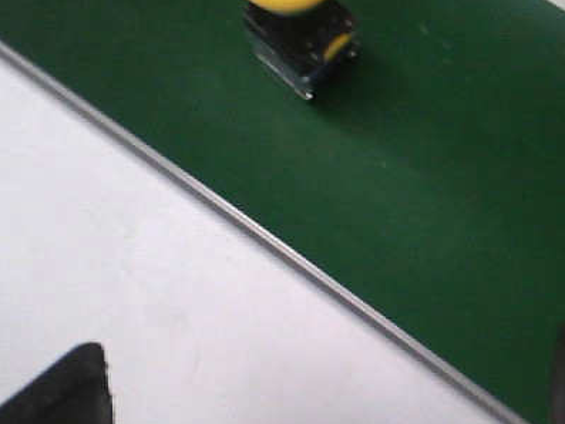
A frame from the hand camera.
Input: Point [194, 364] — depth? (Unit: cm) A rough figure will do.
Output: 33 cm from the camera.
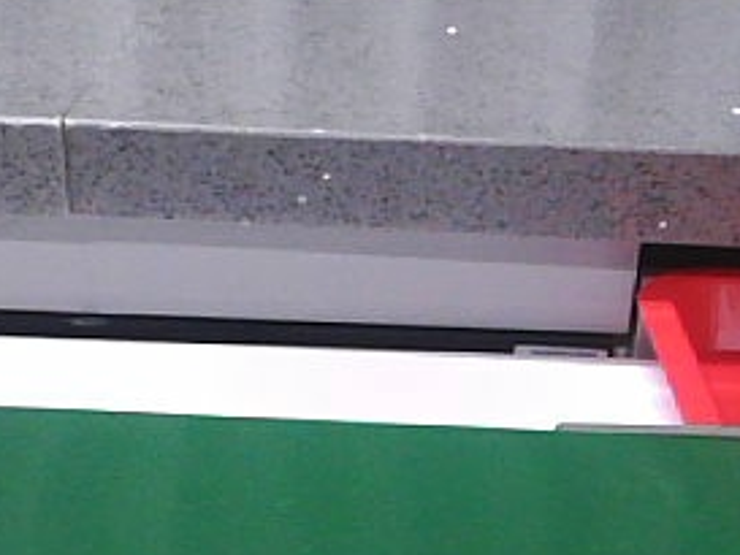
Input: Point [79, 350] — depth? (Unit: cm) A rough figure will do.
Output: 54 cm from the camera.
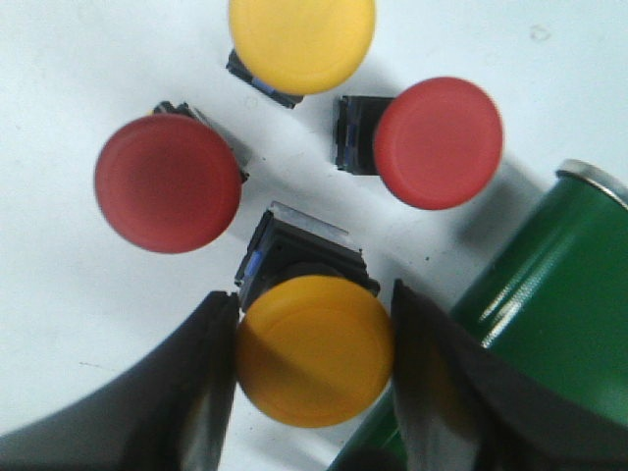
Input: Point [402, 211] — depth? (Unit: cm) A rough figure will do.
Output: 22 cm from the camera.
